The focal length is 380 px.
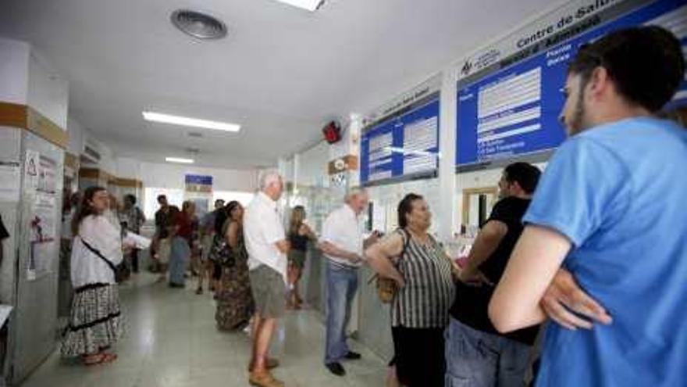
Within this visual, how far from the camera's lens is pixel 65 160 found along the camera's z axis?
4.44 metres

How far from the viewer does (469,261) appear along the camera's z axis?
1.55 meters

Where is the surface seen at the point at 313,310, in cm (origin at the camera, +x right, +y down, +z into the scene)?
(-39, 152, 492)

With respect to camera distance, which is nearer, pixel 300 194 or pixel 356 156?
pixel 356 156

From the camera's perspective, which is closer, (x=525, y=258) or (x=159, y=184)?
(x=525, y=258)

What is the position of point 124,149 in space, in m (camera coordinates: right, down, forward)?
(-4.51, -0.90, 7.80)

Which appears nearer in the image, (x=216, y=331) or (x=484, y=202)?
(x=484, y=202)

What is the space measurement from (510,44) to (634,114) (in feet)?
6.42

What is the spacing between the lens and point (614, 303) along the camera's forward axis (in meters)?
0.64

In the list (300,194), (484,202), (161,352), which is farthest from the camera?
(300,194)

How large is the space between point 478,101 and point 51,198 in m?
3.49

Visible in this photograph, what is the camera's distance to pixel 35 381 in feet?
8.92

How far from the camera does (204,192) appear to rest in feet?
34.0

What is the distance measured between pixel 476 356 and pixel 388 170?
2.38m

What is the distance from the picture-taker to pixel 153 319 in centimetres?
430

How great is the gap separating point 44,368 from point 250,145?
14.8 ft

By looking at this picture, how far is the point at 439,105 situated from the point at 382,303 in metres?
1.76

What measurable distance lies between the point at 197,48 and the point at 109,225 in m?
1.55

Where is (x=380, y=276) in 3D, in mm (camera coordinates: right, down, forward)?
(217, 483, 2213)

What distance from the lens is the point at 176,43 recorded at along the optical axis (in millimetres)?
2715

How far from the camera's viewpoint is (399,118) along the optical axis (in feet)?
11.7

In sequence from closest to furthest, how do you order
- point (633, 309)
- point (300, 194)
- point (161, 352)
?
point (633, 309) < point (161, 352) < point (300, 194)

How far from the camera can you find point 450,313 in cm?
167
